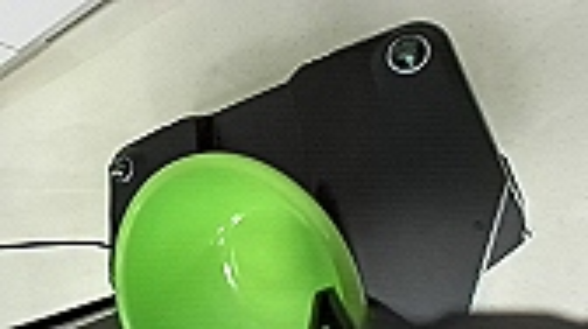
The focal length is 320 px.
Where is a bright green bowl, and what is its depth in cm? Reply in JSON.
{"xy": [236, 250], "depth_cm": 17.4}
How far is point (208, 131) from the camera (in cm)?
59.6
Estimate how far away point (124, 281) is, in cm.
15.0
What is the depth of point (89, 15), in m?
1.078
